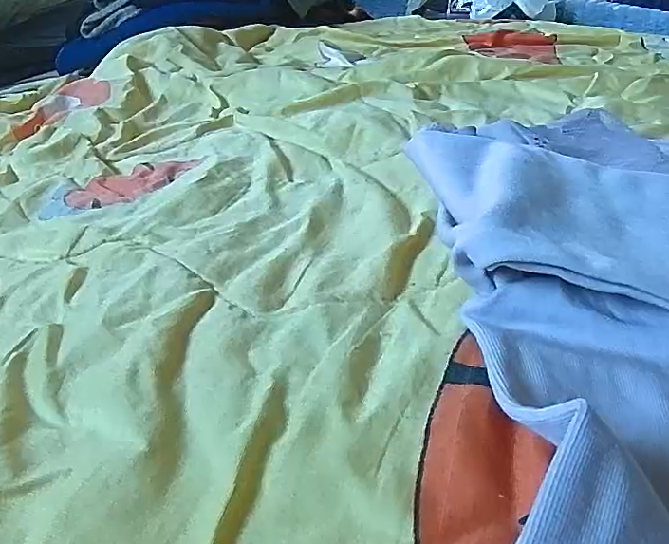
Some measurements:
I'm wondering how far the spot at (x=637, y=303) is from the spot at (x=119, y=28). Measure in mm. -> ~684 mm
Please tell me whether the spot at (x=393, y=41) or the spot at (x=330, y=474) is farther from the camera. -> the spot at (x=393, y=41)
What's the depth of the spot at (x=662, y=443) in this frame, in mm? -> ~162 mm
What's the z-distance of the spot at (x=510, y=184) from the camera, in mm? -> ~249 mm
